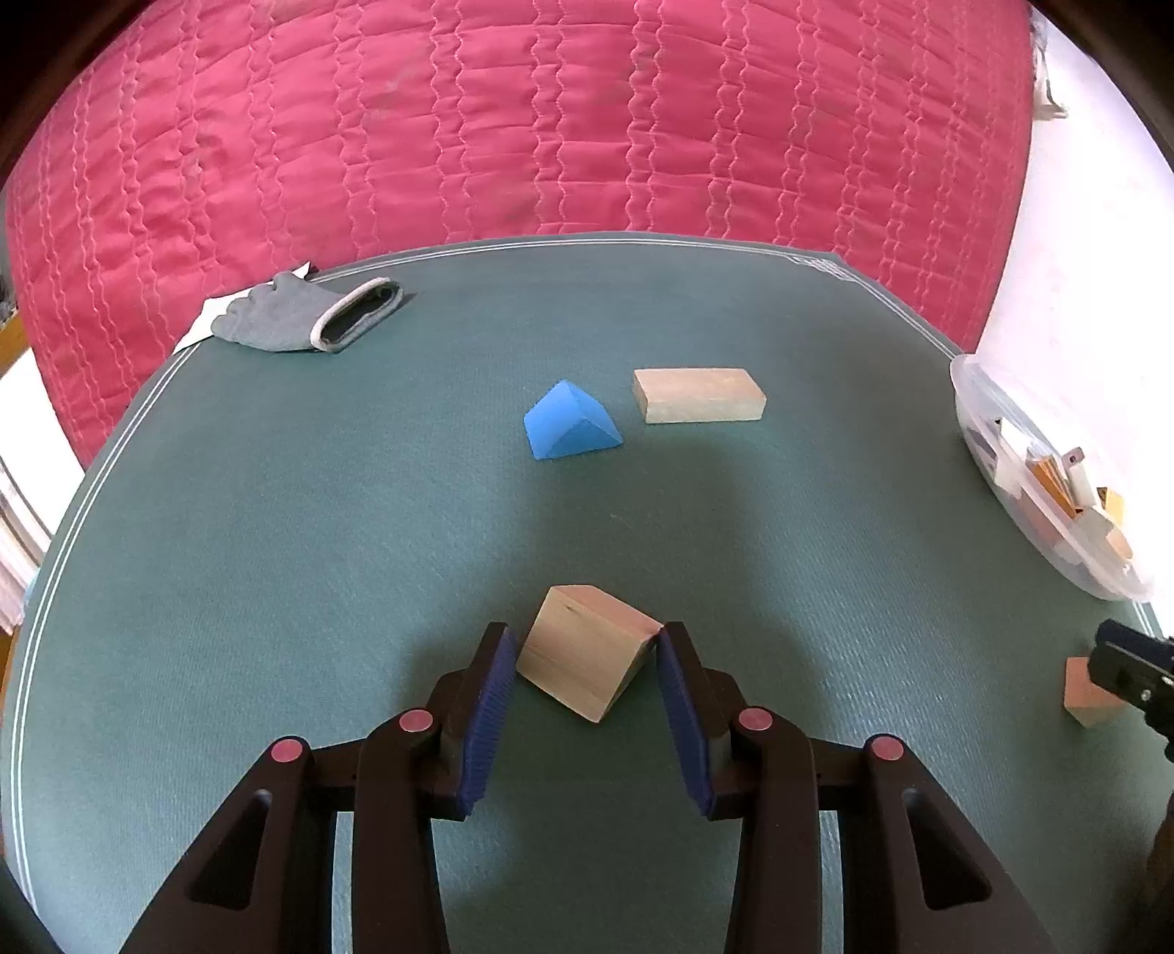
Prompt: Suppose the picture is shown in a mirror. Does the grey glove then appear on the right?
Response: Yes.

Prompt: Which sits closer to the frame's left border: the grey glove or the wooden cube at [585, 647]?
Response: The grey glove.

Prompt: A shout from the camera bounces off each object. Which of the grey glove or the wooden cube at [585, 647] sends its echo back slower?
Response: The grey glove.

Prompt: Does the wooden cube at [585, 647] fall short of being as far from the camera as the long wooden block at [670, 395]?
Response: Yes.

